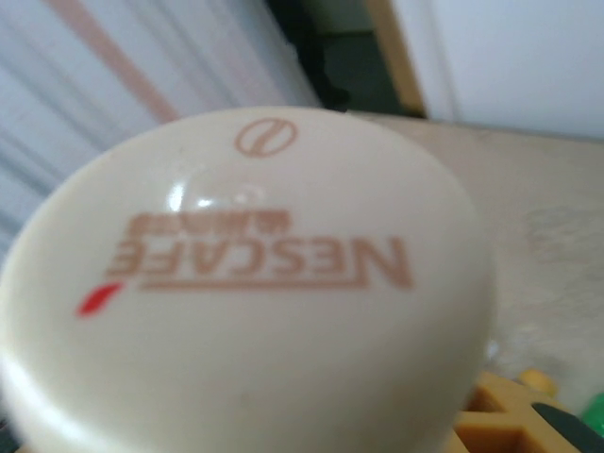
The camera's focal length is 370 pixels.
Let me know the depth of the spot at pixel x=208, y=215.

about 63 mm

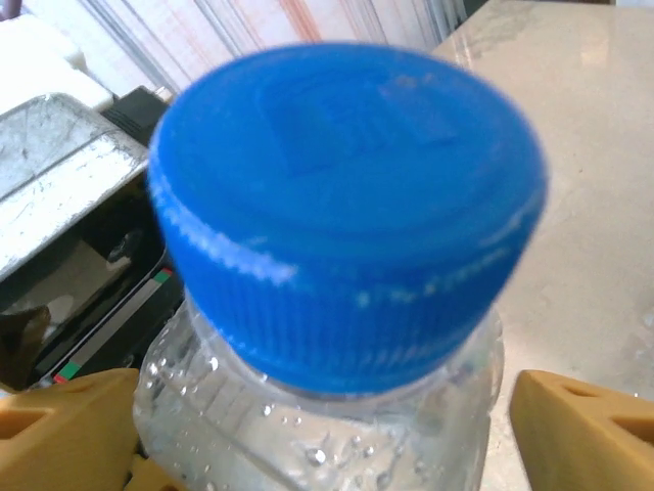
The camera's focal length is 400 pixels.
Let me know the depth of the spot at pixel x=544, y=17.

about 601 mm

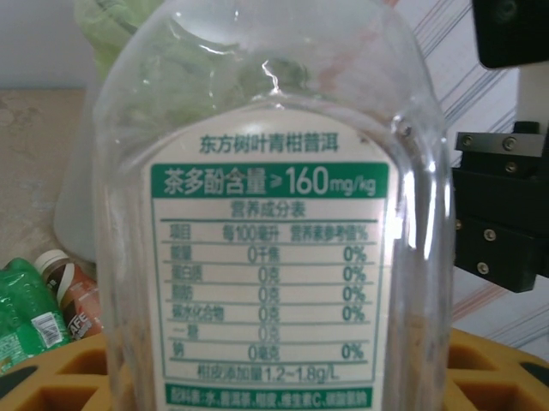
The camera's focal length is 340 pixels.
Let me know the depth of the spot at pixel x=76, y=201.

about 355 mm

